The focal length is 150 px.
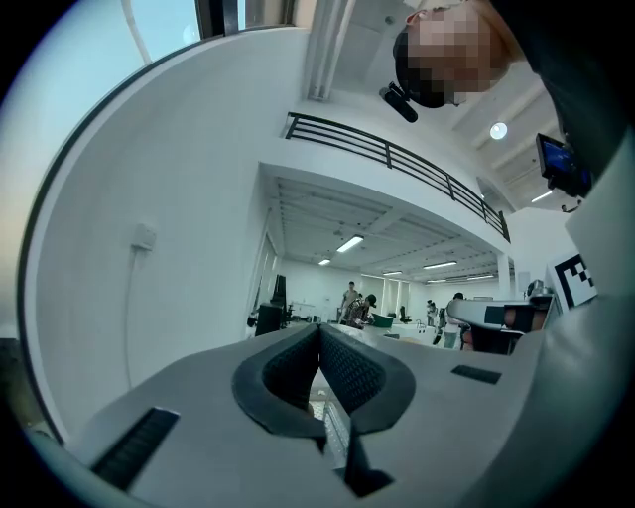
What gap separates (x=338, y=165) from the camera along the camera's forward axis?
155.2 cm

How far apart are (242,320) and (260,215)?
1.591 m

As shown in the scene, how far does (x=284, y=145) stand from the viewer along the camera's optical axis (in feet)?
4.901

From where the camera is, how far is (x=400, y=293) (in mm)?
6287

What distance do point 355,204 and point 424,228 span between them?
1524 mm

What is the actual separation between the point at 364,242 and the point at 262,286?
3.211m

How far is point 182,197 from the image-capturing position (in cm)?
55.0

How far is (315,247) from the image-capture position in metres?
5.101

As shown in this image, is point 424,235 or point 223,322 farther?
point 424,235

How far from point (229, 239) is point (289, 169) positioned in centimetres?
94.8

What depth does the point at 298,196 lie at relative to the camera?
2373 millimetres

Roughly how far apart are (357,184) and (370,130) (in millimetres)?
1678

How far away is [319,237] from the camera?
161.00 inches

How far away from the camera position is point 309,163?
1.491 meters

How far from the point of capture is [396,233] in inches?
119.08

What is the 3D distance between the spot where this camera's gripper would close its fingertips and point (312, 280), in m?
6.157

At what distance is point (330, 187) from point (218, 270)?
1448mm

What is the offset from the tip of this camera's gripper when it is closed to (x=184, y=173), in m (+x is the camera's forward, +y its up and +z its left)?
(0.402, 0.421, 0.613)

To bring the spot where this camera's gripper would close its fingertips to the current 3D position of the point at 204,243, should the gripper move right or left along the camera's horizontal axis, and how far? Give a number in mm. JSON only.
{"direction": "left", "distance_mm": 714}

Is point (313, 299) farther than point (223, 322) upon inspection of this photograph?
Yes

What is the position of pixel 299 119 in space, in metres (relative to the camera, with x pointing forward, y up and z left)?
(1.902, 2.107, 0.248)

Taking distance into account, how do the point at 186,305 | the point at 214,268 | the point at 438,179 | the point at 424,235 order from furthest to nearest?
the point at 424,235 > the point at 438,179 > the point at 214,268 > the point at 186,305

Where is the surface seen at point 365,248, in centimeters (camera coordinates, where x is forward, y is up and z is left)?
(428.2, 11.4, -149.9)

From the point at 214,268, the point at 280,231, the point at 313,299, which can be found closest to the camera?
the point at 214,268

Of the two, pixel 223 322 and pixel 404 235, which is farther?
pixel 404 235

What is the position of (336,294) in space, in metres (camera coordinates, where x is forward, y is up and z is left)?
(6.257, -1.802, -0.945)

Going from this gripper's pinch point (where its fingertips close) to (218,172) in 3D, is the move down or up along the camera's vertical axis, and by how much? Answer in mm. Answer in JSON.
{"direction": "up", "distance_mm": 566}
